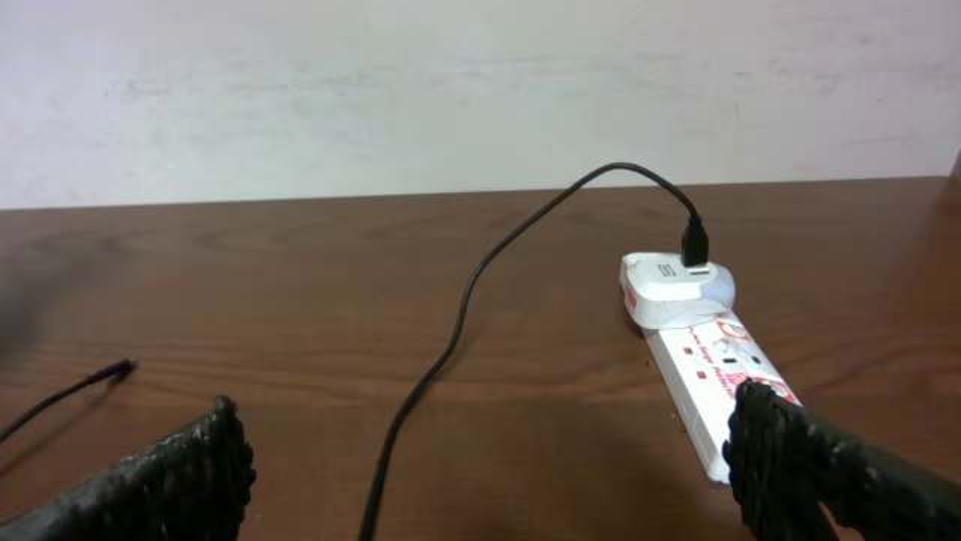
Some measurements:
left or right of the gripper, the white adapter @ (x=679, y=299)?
For alignment with the white adapter @ (x=679, y=299), the direction of travel is right.
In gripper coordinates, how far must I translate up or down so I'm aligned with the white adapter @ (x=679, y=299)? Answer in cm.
For the arm to point straight at the white adapter @ (x=679, y=299), its up/down shift in the gripper frame is 8.1 centimeters down.
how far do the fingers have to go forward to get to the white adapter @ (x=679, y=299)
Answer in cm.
Projected onto the approach axis, the distance from the fingertips to the white adapter @ (x=679, y=299) comes to 21.2 centimeters.
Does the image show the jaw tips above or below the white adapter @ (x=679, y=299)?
In the image, the jaw tips are below the white adapter @ (x=679, y=299).
